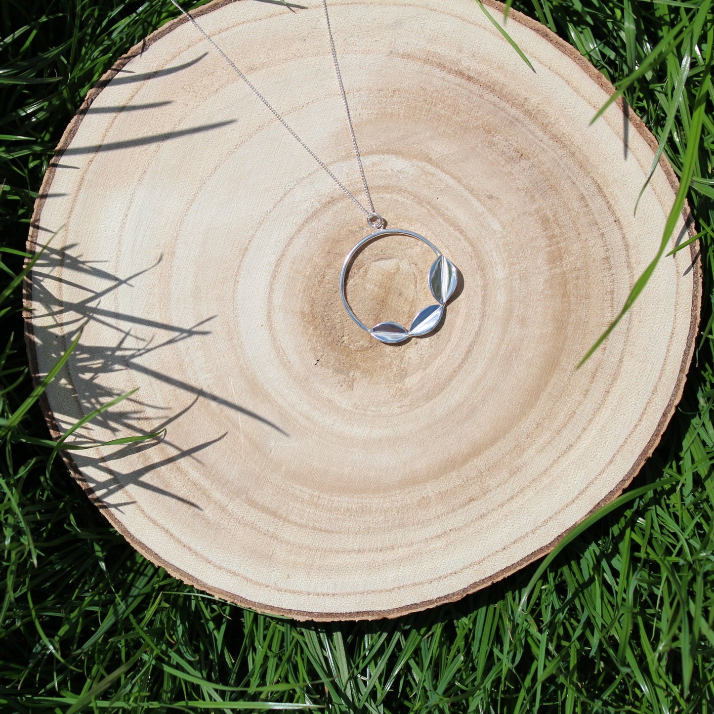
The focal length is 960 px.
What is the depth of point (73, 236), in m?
0.295
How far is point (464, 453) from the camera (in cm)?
29.9
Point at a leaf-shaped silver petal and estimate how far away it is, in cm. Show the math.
Location: (442, 279)
Edge pixels: (442, 304), (443, 256)
Size in the image = √((443 - 442)² + (304 - 256)²) = 48 px
Physical size ≈ 1.5 cm
Distance = focal length · physical size / size in the image = 960 · 1.5 / 48 = 30.0 cm
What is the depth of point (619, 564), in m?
0.331
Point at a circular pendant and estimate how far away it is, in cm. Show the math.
Location: (424, 315)
Edge pixels: (364, 330), (447, 258)
Size in the image = √((447 - 364)² + (330 - 258)²) = 110 px
Physical size ≈ 3.4 cm
Distance = focal length · physical size / size in the image = 960 · 3.4 / 110 = 29.7 cm
